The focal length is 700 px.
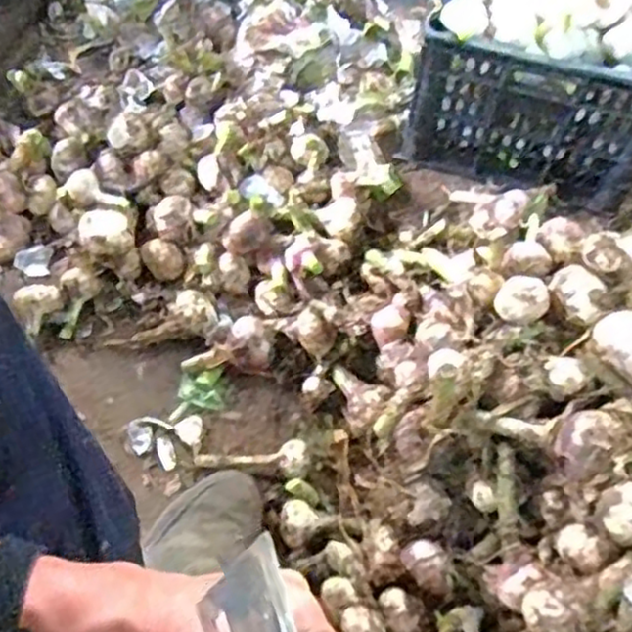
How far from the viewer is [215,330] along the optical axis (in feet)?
2.826

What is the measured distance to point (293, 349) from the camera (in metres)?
0.868

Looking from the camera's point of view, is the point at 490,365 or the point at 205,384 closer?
the point at 490,365

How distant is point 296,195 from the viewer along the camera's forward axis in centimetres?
91.2

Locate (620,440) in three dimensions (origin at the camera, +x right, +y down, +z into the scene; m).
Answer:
(0.251, 0.101, 0.610)

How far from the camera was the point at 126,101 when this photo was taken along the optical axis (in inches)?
41.69

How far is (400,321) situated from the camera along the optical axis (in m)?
0.797

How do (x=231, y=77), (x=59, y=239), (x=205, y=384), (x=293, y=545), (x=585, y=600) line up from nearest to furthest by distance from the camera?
(x=585, y=600) → (x=293, y=545) → (x=205, y=384) → (x=59, y=239) → (x=231, y=77)

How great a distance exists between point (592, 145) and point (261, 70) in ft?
1.580

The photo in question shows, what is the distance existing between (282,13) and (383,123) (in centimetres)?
25.3

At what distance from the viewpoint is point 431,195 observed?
988 mm

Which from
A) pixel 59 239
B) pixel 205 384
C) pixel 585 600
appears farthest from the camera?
pixel 59 239

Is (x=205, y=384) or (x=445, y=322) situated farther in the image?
(x=205, y=384)

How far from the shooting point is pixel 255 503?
2.614 feet

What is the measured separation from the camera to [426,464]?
0.702 metres

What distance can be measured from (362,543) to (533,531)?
175 mm

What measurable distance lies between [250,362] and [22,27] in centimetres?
71.5

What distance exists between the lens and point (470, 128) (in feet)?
3.024

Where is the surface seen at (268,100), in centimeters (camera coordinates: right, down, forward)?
(-7.2, -32.7, 104.1)

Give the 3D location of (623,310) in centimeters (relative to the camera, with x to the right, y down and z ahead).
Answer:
(28.2, -0.7, 67.0)

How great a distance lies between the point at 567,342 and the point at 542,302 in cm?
4.6

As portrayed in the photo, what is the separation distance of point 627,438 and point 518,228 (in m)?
0.271

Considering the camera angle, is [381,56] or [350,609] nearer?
[350,609]
